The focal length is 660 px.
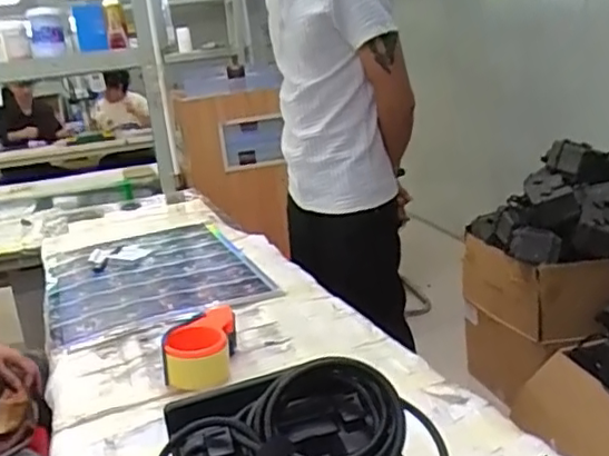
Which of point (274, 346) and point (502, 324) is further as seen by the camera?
point (502, 324)

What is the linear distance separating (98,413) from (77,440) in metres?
0.048

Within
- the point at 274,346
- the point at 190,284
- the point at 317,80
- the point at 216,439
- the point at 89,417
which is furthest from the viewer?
the point at 317,80

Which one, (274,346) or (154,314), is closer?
(274,346)

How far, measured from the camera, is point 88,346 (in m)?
0.991

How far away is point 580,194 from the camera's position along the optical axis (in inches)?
68.63

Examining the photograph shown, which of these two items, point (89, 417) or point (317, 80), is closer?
point (89, 417)

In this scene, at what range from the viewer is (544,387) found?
1.644 meters

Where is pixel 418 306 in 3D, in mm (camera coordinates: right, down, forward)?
(471, 325, 2729)

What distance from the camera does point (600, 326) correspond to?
1.679 meters

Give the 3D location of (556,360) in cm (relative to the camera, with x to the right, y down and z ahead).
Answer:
(63.9, 33.8, 166.4)

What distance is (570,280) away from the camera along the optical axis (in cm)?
166.1

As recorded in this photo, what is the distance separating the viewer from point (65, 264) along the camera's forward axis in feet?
4.752

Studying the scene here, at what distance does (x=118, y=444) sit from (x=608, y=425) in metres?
1.115

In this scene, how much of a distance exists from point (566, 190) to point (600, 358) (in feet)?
1.430

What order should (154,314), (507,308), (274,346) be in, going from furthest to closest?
1. (507,308)
2. (154,314)
3. (274,346)

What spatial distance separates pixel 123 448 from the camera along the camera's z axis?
2.413 ft

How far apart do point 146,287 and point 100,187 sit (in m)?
1.405

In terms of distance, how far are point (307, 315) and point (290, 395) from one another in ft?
1.466

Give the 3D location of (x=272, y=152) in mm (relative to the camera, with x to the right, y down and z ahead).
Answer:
(-108, -252, 2215)

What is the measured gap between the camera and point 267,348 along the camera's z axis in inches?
35.89

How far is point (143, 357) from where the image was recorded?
0.927 meters

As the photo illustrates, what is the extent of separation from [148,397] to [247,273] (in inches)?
17.42
